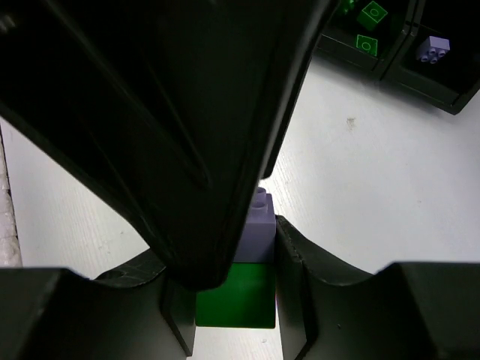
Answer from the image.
The arm must reach the purple lego at (256, 245), starting from the green brick at (367, 44); which direction across the image is that, right or left? Answer: Left.
If the green brick at (367, 44) and the purple lego at (256, 245) were packed into a tray keeping their left-to-right order from the photo, which end would the purple lego at (256, 245) go in, left or right? Answer: Left.
Does reaching the green lego at (242, 303) with the camera take a longer move than reaching the green brick at (367, 44)? Answer: No.
Reading the image line by line, starting at the top like a page of text, which of the purple lego at (256, 245) or the green brick at (367, 44) comes earlier? Answer: The green brick.
